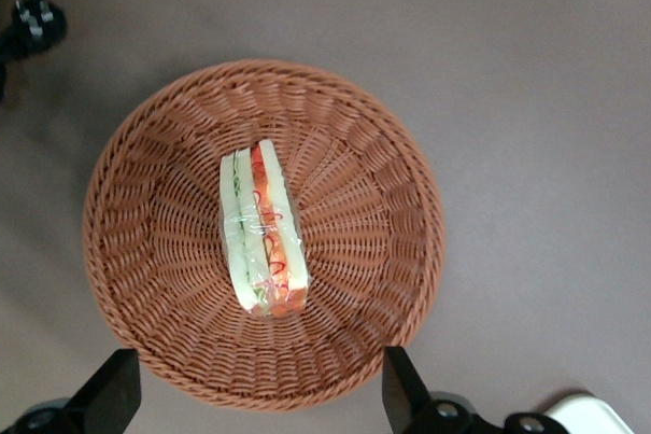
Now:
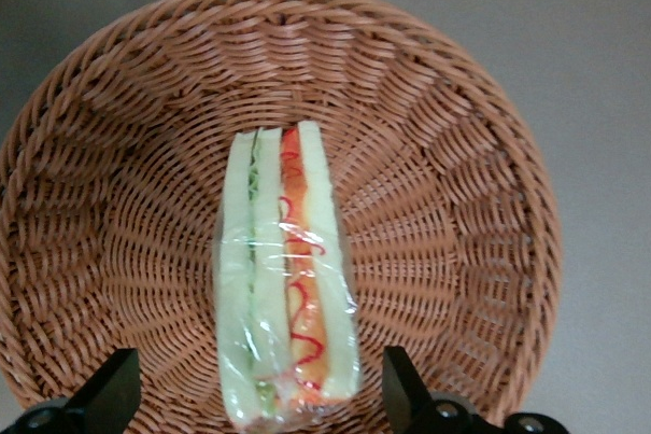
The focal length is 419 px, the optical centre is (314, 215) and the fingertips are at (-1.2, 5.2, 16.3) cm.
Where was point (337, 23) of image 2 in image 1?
[266, 80]
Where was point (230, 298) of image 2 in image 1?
[232, 249]
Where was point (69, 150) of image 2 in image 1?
[123, 188]
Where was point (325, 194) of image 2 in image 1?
[280, 184]
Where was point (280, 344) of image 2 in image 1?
[262, 267]
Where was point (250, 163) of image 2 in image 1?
[233, 174]
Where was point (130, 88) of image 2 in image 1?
[152, 144]
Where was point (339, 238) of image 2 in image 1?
[290, 207]
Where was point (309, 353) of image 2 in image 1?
[278, 268]
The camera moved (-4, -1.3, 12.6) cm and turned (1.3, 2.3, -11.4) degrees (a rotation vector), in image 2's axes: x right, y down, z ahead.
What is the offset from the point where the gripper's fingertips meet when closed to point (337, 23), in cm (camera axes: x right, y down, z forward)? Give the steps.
In image 1: (266, 80)
Lens distortion: small
Without the rotation = (266, 80) rotated by (-1.3, -2.3, 11.4) degrees = (276, 81)
Disparity in x = 276 - 337 = -61 px
Pixels from centre = 276 - 314 = -38 px
Depth = (focal length * move right - pixels from centre * move ahead) / disparity = (419 * (-4) - (-38) * 12.6) / (-61) = (-1676 - (-478.8)) / (-61) = -1197.2 / (-61) = 19.6 cm
Right of the camera = (x - centre x) * depth / focal length = (337 - 314) * 19.6 / 419 = 1.1 cm
Down from the camera = (y - centre y) * depth / focal length = (23 - 215) * 19.6 / 419 = -9.0 cm
From the fingertips = (right, down, depth) - fingertips = (1.1, -9.0, 19.6) - (-1.2, 5.2, 16.3) = (2.3, -14.2, 3.3) cm
Between the fingers? no
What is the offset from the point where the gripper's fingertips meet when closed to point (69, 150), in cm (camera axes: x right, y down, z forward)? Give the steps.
In image 1: (123, 188)
Lens distortion: small
Without the rotation = (123, 188) rotated by (-1.3, -2.3, 11.4) degrees = (111, 158)
Disparity in x = 111 - 69 = 42 px
Pixels from centre = 111 - 314 = -203 px
Depth = (focal length * move right - pixels from centre * move ahead) / disparity = (419 * (-4) - (-203) * 12.6) / 42 = (-1676 - (-2557.8)) / 42 = 881.8 / 42 = 21.0 cm
Right of the camera = (x - centre x) * depth / focal length = (69 - 314) * 21.0 / 419 = -12.3 cm
Down from the camera = (y - centre y) * depth / focal length = (150 - 215) * 21.0 / 419 = -3.3 cm
From the fingertips = (right, down, depth) - fingertips = (-12.3, -3.3, 21.0) - (-1.2, 5.2, 16.3) = (-11.1, -8.5, 4.7) cm
Between the fingers? no
